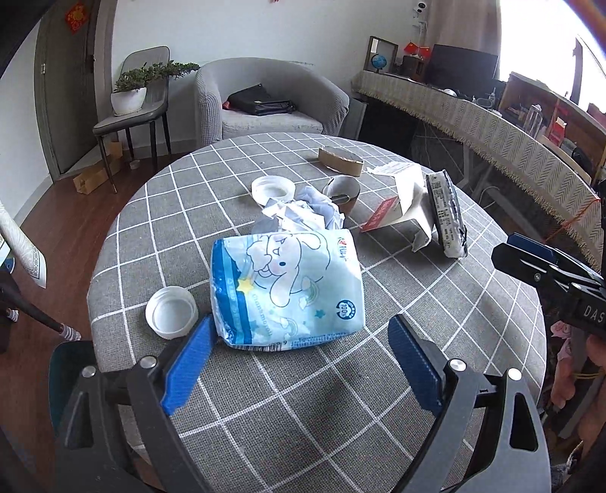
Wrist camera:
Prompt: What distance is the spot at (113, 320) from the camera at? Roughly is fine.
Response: about 10 centimeters

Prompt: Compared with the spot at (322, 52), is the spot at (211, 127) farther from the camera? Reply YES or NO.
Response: NO

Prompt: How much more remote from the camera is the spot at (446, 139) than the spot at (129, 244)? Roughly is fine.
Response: about 103 centimeters

